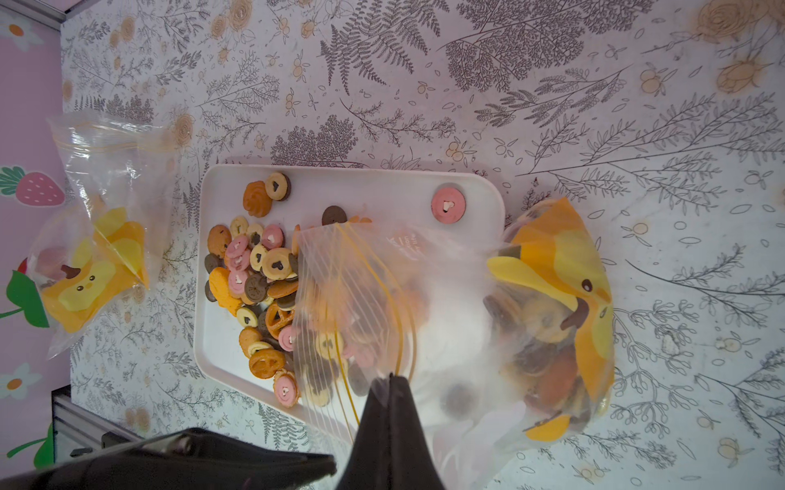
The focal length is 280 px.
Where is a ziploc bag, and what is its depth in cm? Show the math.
Location: (96, 252)
Opposite edges: (87, 324), (118, 119)
Size in pixels = √((118 − 87)² + (324 − 119)²) = 207 px
Real size ≈ 29.8 cm
Distance = focal length × real size ÷ size in pixels = 280 × 29.8 ÷ 207 = 40.3 cm
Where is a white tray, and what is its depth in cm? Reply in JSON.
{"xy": [380, 194], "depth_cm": 28.4}
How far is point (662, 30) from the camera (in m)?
0.200
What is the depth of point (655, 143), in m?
0.203
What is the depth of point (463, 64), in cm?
25.3
